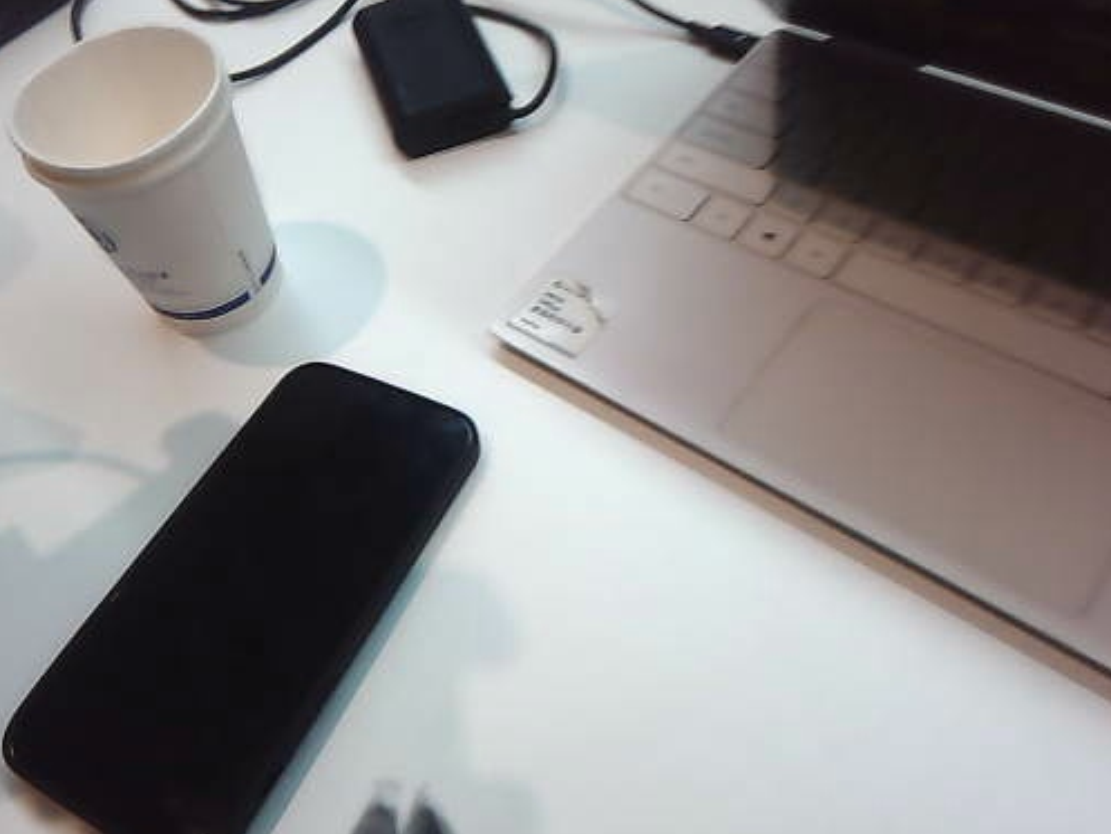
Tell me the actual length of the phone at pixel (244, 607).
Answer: approx. 16.1 cm
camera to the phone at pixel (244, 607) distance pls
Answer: approx. 31.1 cm
